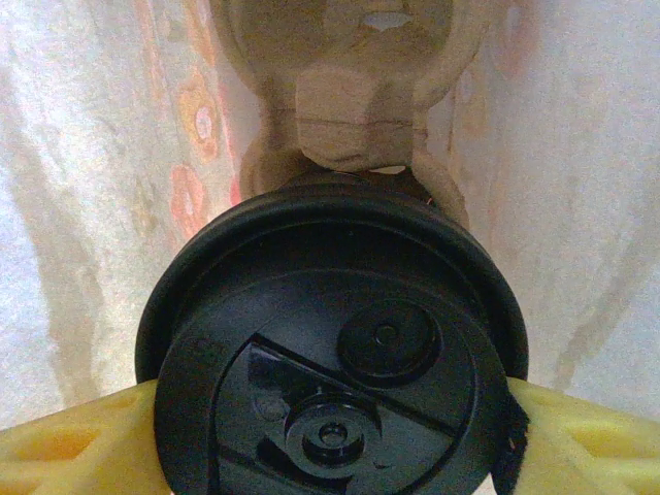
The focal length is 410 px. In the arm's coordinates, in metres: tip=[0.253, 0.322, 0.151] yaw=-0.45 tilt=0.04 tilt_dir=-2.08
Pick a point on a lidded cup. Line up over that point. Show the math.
Lidded cup: pixel (335, 351)
Spot straight below the gripper: (331, 401)
Offset right in the picture ≈ 0.001 m
Offset up in the picture ≈ 0.021 m
Picture right, in the arm's axes = (cos(yaw), sin(yaw)) = (cos(-0.45), sin(-0.45)) = (0.900, -0.435)
Picture up, in the arm's axes = (-sin(yaw), cos(yaw)) = (0.435, 0.900)
Move = offset right × picture right + offset up × picture up = 0.001 × (0.900, -0.435) + 0.021 × (0.435, 0.900) = (0.010, 0.018) m
New position = tip + move = (0.253, 0.322) + (0.010, 0.018) = (0.263, 0.340) m
Length of the move = √(0.010² + 0.018²) = 0.021 m
Lined up already (within 0.02 m)? 0.021 ≥ 0.02, so no
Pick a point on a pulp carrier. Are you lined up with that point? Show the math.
Pulp carrier: pixel (356, 93)
Spot straight below the gripper: (331, 401)
Offset right in the picture ≈ 0.007 m
Offset up in the picture ≈ 0.059 m
Picture right, in the arm's axes = (cos(yaw), sin(yaw)) = (cos(-0.45), sin(-0.45)) = (0.900, -0.435)
Picture up, in the arm's axes = (-sin(yaw), cos(yaw)) = (0.435, 0.900)
Move = offset right × picture right + offset up × picture up = 0.007 × (0.900, -0.435) + 0.059 × (0.435, 0.900) = (0.032, 0.050) m
New position = tip + move = (0.253, 0.322) + (0.032, 0.050) = (0.285, 0.372) m
Length of the move = √(0.032² + 0.050²) = 0.059 m
Lined up (within 0.02 m)? 0.059 ≥ 0.02, so no
